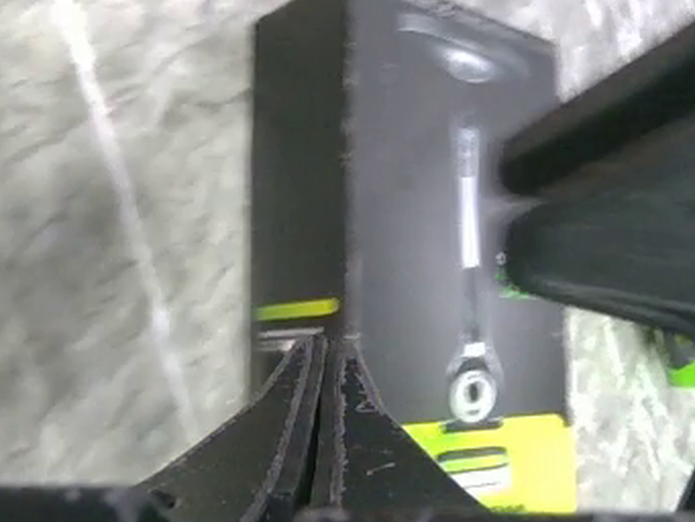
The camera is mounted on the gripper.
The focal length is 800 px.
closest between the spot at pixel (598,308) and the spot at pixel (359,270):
spot at pixel (598,308)
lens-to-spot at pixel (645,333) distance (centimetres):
40
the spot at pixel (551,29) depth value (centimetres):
38
